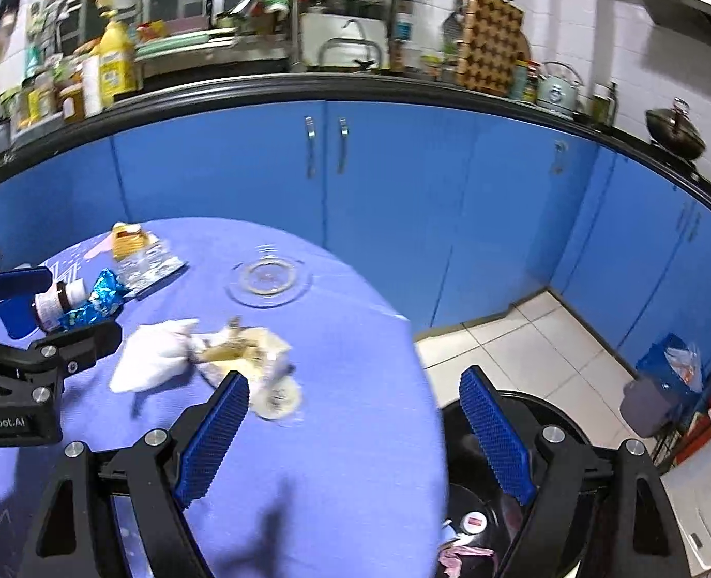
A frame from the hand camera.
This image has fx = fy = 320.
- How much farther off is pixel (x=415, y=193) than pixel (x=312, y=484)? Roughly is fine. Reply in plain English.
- by 517 millimeters
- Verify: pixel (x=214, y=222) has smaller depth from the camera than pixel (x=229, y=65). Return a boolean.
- true
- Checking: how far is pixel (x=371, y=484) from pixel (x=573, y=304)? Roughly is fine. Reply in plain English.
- They're about 1398 millimeters apart.
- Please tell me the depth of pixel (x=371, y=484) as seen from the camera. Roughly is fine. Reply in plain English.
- Somewhere near 165 millimeters.
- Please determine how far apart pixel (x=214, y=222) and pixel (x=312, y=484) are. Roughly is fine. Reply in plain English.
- I get 362 millimeters.
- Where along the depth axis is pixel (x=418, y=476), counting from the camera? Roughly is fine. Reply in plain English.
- It's 170 millimeters away.
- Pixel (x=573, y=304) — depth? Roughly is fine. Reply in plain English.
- It's 1177 millimeters away.
